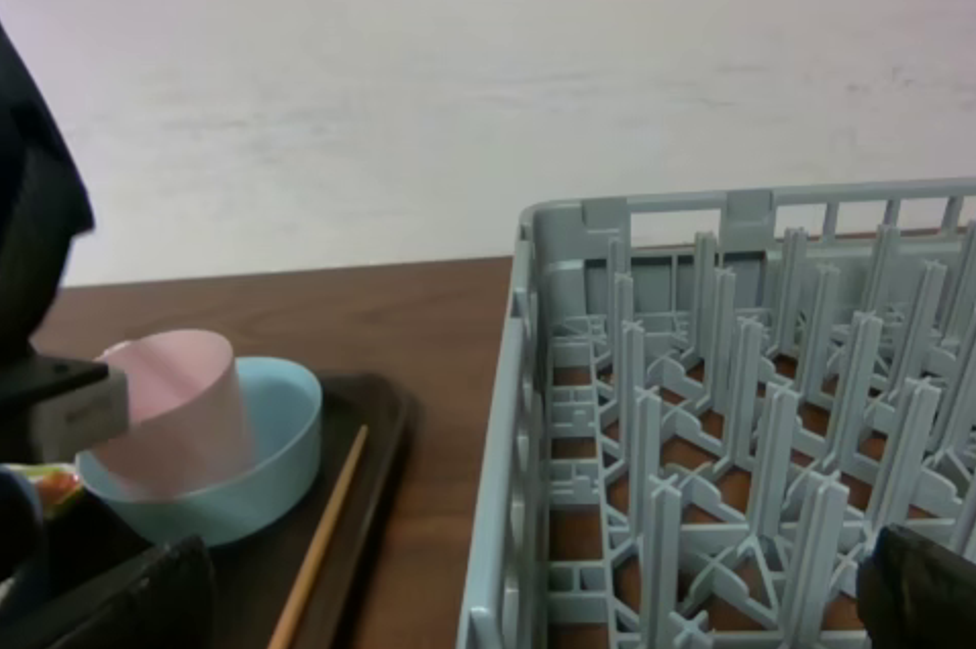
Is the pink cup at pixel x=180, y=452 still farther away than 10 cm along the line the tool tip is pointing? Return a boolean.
True
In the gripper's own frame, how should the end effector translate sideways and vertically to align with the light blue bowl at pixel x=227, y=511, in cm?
Left 14.1 cm, then down 12.7 cm.
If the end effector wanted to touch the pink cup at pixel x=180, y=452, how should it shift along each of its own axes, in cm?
Left 15.2 cm, then down 9.0 cm, then forward 16.9 cm.
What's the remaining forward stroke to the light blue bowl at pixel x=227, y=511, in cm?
17.6 cm.
